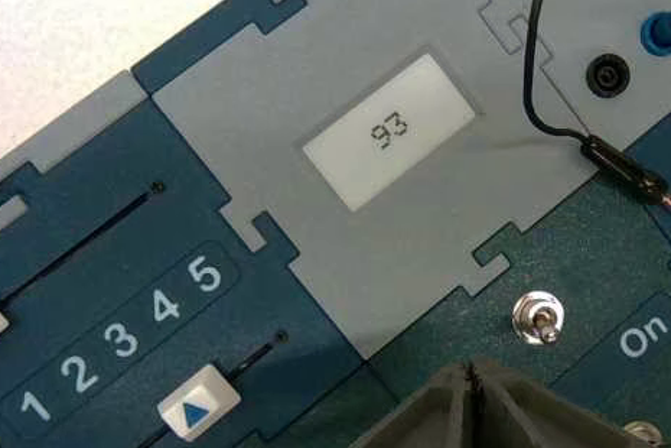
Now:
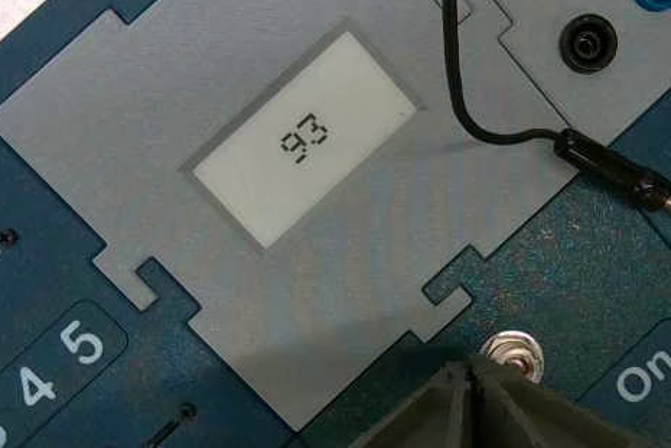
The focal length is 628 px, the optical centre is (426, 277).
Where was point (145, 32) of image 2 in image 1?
[277, 41]
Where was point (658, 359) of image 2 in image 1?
[653, 323]
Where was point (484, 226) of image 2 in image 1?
[523, 207]
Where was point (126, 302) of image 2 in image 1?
[242, 245]
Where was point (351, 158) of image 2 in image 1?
[424, 147]
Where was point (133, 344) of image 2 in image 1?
[244, 278]
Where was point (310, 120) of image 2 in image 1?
[395, 117]
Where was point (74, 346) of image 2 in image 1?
[198, 276]
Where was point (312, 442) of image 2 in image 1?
[378, 369]
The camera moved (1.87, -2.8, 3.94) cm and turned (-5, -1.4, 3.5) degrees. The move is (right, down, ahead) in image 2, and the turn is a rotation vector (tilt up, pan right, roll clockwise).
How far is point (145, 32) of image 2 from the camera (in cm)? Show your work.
Match in image 1: (277, 41)
Lens distortion: small
With the camera's turn undone = (277, 41) rotated by (5, 1.4, -3.5) degrees = (272, -13)
Disparity in x = 272 − 145 = 127 px
Pixels from centre = 272 − 426 = -154 px
Depth = (focal length × move right − pixels from centre × move ahead) ÷ disparity = (628 × 1.87 − (-154) × 3.94) ÷ 127 = (1174.36 − (-606.76)) ÷ 127 = 1781.12 ÷ 127 = 14.0 cm
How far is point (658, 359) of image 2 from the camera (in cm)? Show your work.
Match in image 1: (653, 323)
Lens distortion: small
With the camera's turn undone = (653, 323) rotated by (5, 1.4, -3.5) degrees = (671, 254)
Disparity in y = 254 − 359 = -105 px
Pixels from centre = 254 − 277 = -23 px
Depth = (focal length × move down − pixels from centre × move ahead) ÷ disparity = (628 × (-2.8) − (-23) × 3.94) ÷ (-105) = (-1758.4 − (-90.62)) ÷ (-105) = -1667.78 ÷ (-105) = 15.9 cm
